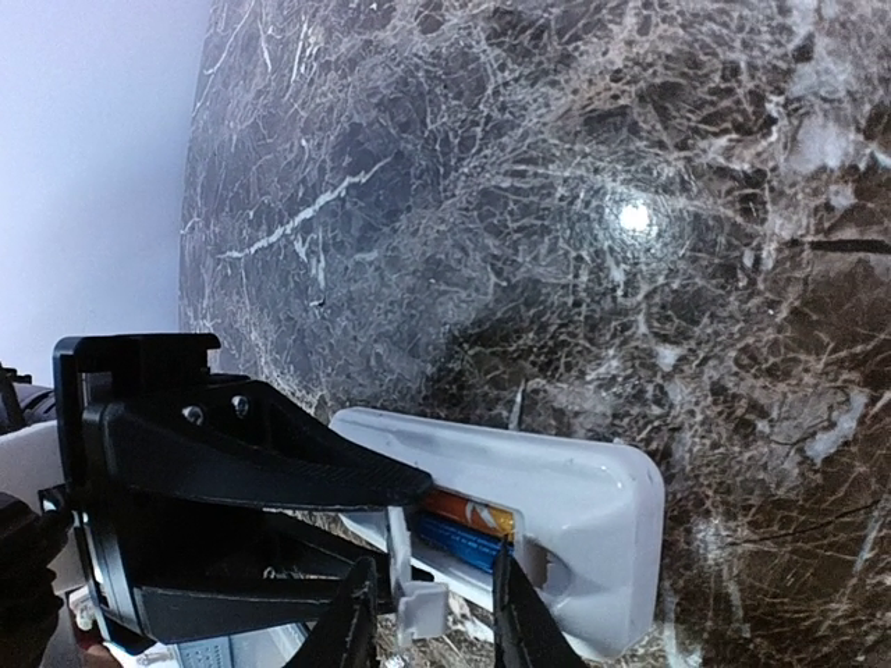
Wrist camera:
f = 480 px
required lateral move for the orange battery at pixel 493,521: Right
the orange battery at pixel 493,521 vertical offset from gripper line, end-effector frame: 0.6 cm up
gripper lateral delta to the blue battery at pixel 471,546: 0.9 cm to the right
